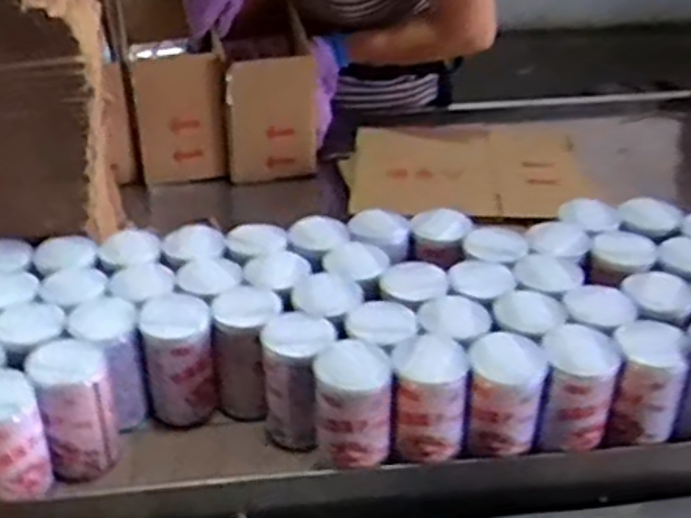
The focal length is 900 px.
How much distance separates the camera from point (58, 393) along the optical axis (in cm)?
73.3

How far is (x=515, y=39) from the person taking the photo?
2.82 meters

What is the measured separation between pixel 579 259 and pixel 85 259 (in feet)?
1.56

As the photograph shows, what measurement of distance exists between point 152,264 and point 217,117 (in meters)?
0.37

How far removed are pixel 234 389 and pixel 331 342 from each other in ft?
0.44

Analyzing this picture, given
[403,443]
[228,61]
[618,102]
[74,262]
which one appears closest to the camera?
[403,443]

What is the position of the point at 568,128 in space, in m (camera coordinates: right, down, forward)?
(0.319, -0.186, 1.306)

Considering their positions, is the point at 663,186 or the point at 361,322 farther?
the point at 663,186

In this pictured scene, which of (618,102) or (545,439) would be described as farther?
(618,102)

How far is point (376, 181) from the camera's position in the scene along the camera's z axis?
126.3cm

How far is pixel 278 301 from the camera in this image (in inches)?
32.08

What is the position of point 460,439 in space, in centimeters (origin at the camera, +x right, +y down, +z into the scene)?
(9.6, 14.9, 75.3)

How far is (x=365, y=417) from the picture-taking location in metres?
0.73

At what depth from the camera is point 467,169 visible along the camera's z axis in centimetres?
121.1

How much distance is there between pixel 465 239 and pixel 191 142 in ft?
1.61

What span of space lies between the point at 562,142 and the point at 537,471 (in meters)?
0.62

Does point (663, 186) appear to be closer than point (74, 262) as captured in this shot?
No

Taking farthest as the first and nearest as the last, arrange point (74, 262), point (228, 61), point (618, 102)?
point (618, 102), point (228, 61), point (74, 262)

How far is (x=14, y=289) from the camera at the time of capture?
846 millimetres

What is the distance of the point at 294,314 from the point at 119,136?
492mm

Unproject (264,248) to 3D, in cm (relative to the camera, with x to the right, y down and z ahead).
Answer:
(-8.1, -1.0, 89.7)

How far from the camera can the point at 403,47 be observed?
1.22 metres

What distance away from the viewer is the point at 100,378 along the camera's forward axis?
0.75 meters
